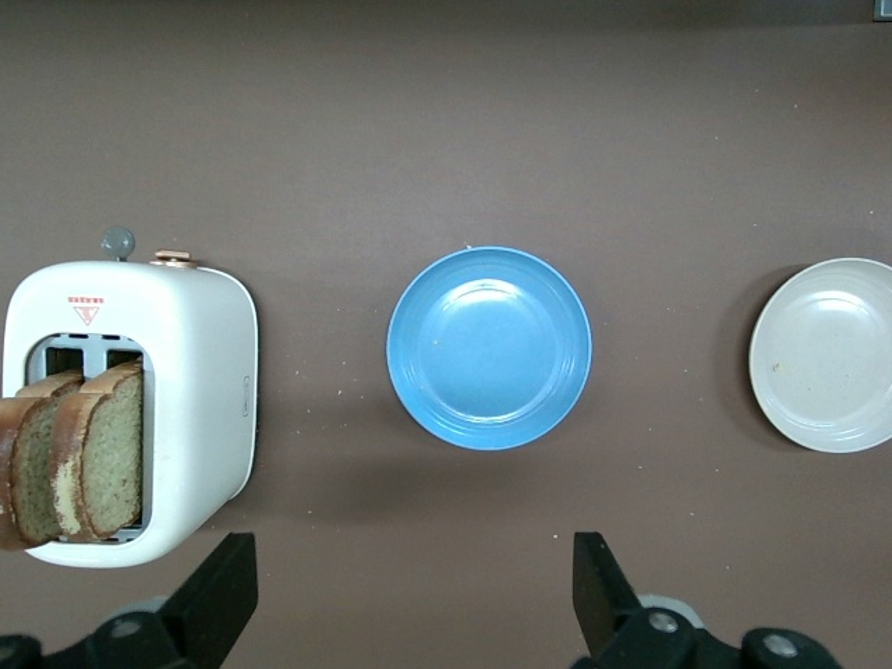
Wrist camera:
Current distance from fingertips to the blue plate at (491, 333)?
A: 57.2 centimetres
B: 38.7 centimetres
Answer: B
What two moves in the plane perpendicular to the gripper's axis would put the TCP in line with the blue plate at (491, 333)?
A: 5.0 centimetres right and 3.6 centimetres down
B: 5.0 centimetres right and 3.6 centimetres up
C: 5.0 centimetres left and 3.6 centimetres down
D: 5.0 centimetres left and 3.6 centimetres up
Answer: B
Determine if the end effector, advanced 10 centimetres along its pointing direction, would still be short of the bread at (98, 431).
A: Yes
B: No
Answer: A
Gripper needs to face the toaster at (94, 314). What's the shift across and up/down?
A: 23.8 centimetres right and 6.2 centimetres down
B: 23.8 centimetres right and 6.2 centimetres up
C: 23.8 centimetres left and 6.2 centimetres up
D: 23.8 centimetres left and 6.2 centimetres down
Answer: C
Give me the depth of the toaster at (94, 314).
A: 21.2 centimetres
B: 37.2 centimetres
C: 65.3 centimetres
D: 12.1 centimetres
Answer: B
